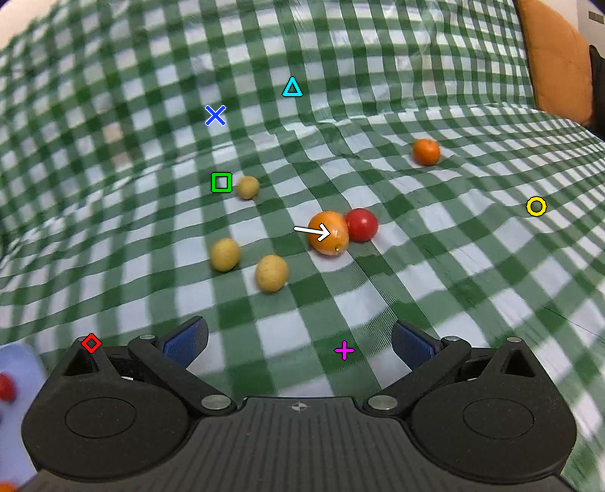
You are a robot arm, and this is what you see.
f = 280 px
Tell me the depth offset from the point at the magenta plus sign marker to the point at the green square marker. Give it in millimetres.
roughly 171 millimeters
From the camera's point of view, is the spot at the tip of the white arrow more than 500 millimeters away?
no
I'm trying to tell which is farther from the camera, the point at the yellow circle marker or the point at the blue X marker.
the point at the blue X marker
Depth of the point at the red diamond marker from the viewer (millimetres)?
roughly 73 millimeters
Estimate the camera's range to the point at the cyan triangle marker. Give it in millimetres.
roughly 421 millimeters
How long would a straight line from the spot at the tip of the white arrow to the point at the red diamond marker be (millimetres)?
roughly 189 millimeters
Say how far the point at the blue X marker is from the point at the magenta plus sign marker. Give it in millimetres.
roughly 414 millimeters
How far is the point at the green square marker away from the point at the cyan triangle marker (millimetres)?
roughly 224 millimeters
